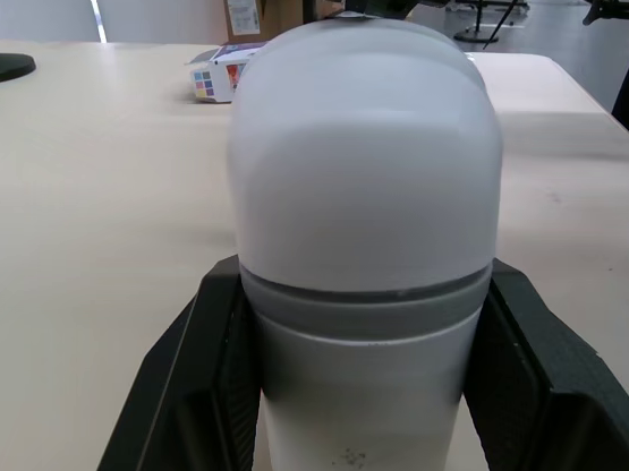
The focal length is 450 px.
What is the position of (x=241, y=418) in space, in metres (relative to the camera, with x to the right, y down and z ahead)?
(-0.011, 0.028, 0.067)

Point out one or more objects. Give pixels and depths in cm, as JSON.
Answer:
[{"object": "rounded white plastic soap case", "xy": [364, 193], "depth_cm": 5.9}]

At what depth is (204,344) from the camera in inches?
2.48

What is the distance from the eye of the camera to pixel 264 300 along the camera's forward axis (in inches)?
2.69

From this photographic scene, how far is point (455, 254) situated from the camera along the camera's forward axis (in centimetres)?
6.2

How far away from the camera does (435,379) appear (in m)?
0.071

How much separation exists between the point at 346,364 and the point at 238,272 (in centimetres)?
2.5

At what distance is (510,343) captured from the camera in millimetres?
63

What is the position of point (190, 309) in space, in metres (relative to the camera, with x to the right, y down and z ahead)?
(-0.020, 0.012, 0.071)

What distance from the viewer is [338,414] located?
0.073 meters

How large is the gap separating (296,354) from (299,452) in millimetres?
27

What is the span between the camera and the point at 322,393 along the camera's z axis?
0.232 ft

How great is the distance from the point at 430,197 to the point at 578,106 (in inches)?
16.03

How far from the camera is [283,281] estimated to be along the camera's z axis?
64mm
